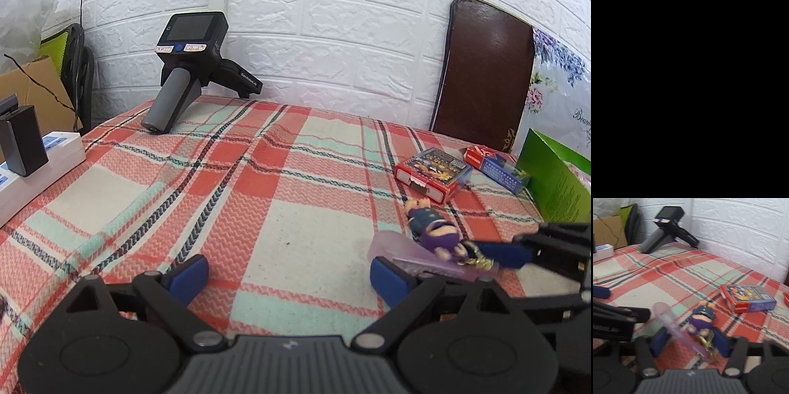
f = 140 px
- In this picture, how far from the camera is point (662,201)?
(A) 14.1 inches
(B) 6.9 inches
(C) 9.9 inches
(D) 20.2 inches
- D
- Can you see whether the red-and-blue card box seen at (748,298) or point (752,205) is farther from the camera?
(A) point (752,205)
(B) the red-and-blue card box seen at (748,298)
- A
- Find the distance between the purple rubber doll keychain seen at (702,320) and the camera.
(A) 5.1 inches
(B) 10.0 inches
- A
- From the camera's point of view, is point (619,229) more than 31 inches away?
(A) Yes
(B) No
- B
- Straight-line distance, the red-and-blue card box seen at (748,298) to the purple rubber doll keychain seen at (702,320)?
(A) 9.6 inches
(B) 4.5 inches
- B
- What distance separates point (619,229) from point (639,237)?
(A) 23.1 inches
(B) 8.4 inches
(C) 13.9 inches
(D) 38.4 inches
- B
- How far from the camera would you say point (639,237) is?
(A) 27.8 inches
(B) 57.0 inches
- A
